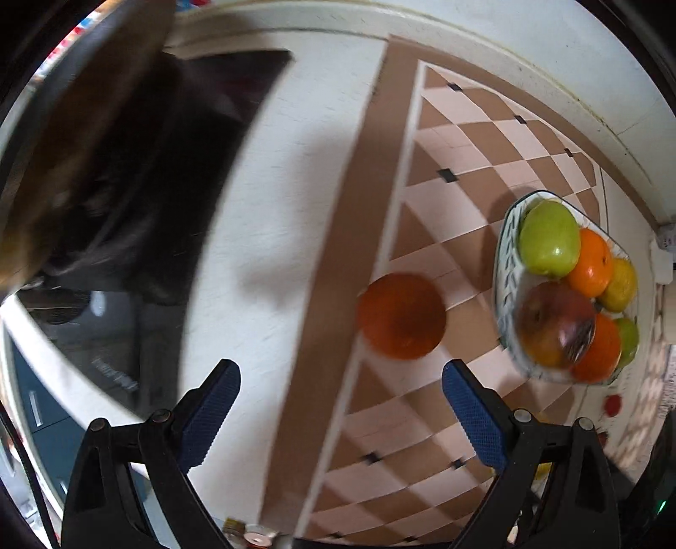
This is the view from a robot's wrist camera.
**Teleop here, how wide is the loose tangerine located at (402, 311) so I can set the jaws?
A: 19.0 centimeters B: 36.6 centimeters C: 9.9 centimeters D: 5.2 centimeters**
D: 5.2 centimeters

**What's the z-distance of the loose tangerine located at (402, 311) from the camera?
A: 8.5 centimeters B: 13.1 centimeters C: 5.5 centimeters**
B: 13.1 centimeters

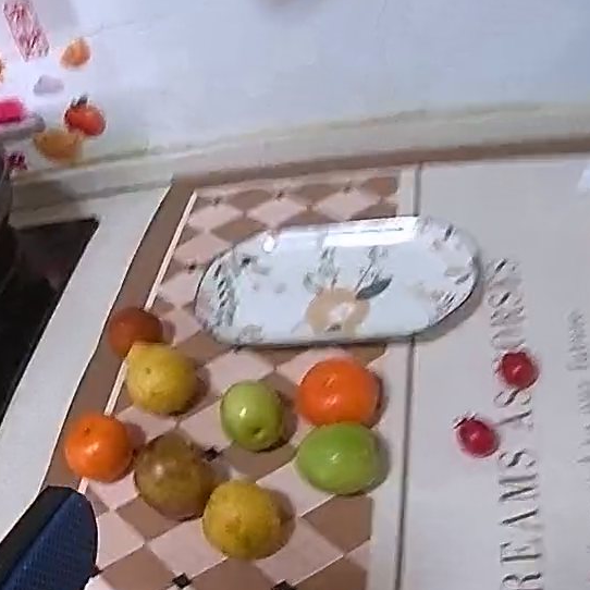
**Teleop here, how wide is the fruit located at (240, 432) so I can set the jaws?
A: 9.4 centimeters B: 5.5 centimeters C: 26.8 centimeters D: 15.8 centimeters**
B: 5.5 centimeters

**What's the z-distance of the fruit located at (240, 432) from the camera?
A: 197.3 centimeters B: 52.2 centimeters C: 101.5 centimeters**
B: 52.2 centimeters

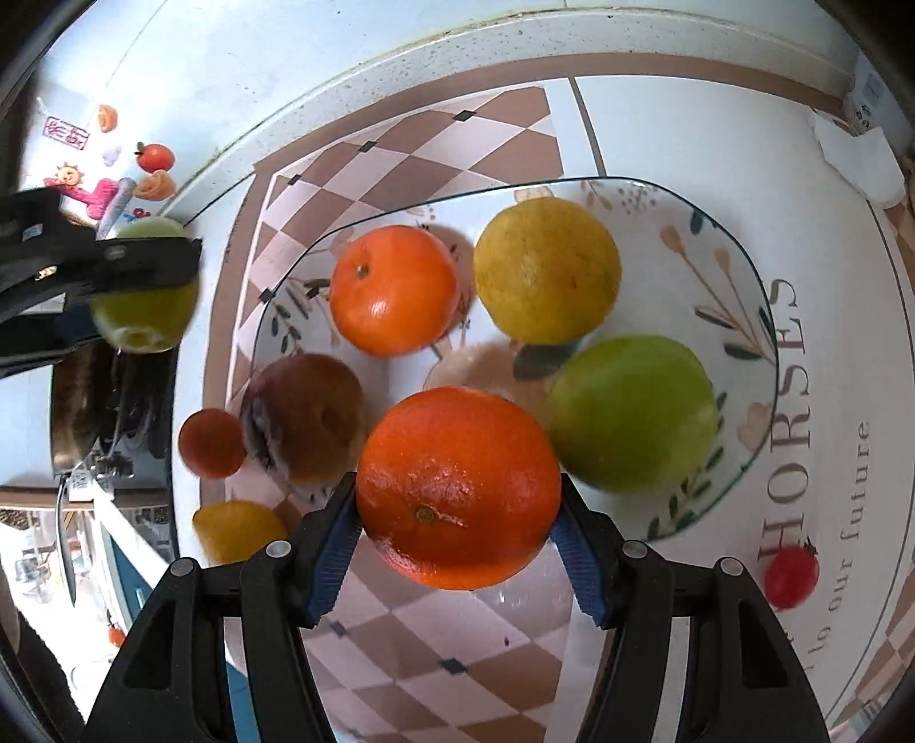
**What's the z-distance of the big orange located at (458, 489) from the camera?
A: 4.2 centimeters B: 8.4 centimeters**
B: 8.4 centimeters

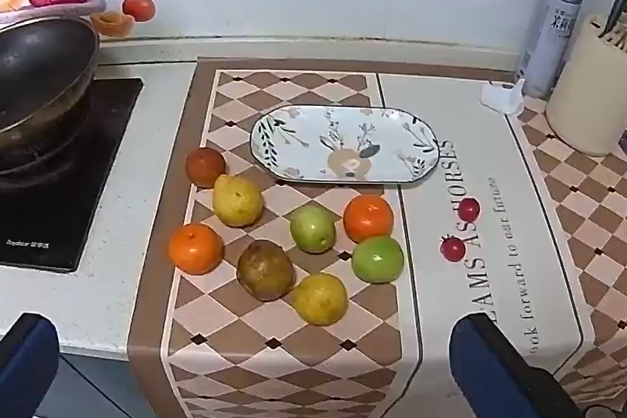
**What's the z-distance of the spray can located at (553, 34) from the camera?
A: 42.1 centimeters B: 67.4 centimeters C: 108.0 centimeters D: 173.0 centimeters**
B: 67.4 centimeters

